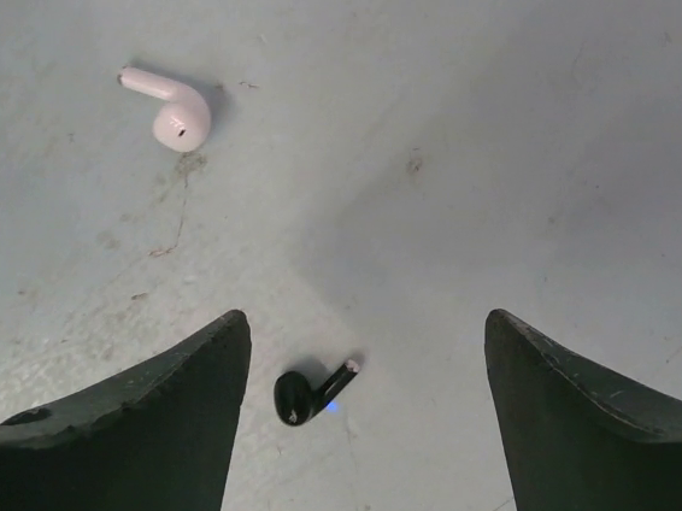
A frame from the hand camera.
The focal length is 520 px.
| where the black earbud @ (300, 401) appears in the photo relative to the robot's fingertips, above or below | below |
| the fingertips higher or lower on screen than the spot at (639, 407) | higher |
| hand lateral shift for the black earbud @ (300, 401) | left 0.9 in |
